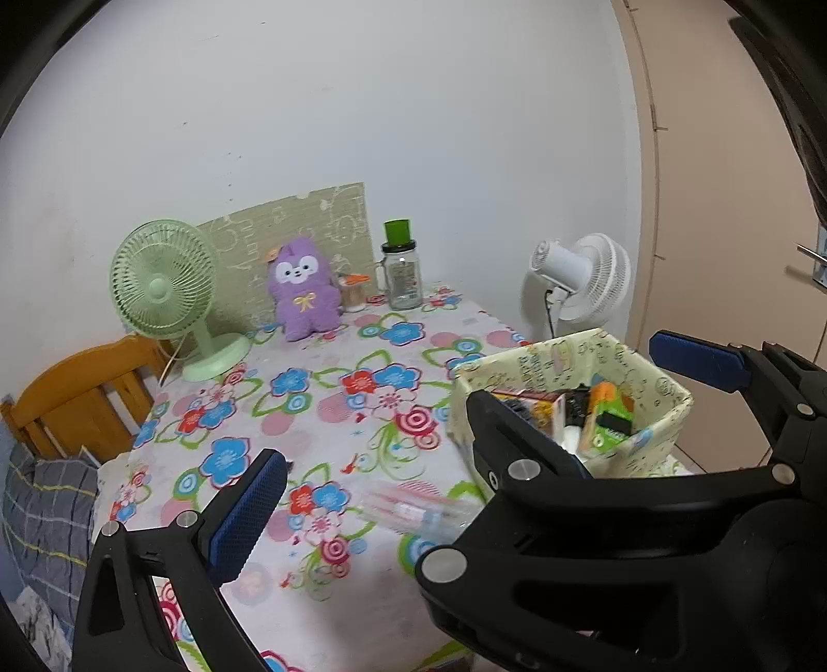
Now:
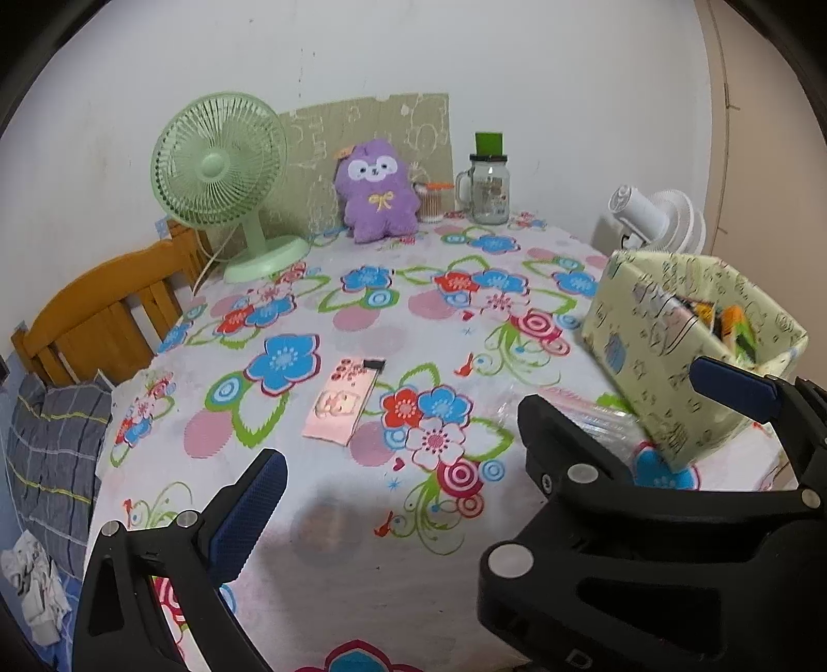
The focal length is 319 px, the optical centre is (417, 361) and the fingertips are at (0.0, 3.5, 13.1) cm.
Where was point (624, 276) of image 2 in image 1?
[460, 390]
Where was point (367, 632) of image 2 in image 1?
[274, 647]
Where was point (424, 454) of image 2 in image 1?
[313, 533]
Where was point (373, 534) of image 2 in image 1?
[278, 586]
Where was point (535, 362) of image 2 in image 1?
[406, 458]
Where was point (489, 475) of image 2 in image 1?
[354, 549]
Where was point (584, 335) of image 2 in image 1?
[449, 431]
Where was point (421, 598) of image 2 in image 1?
[305, 627]
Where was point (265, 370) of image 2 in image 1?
[213, 468]
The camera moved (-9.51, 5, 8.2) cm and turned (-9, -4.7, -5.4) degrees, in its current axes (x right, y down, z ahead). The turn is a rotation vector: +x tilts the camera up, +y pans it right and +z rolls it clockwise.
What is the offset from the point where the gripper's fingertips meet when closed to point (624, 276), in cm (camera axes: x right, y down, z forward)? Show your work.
In image 1: (460, 390)
Lens distortion: too large to triangulate
Depth by eye ≈ 19.7 cm
Right of the camera ≈ 15.6 cm
Down from the camera ≈ -6.4 cm
From the fingertips = (right, down, depth) - fingertips = (15.6, -6.4, 19.7) - (0.0, 3.5, 13.1) = (15.6, -9.9, 6.6) cm
Between the fingers? no
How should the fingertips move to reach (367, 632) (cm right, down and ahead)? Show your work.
In image 1: (274, 647)
Lens distortion: too large to triangulate
Depth by eye ≈ 12.0 cm
Right of the camera ≈ -2.6 cm
Down from the camera ≈ 14.2 cm
From the fingertips = (right, down, depth) - fingertips = (-2.6, 14.2, 12.0) - (0.0, 3.5, 13.1) = (-2.6, 10.7, -1.1) cm
Between the fingers? no
